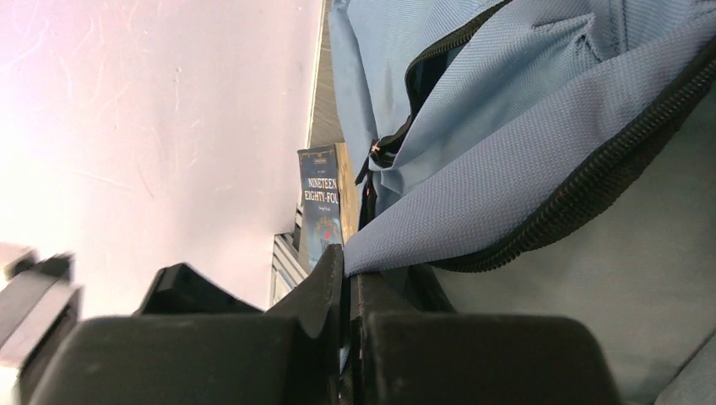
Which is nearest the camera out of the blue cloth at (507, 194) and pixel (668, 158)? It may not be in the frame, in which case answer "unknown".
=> blue cloth at (507, 194)
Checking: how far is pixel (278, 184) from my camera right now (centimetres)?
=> 67.3
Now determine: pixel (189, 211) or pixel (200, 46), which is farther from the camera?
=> pixel (189, 211)
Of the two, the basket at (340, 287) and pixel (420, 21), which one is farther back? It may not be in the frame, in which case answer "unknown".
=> unknown
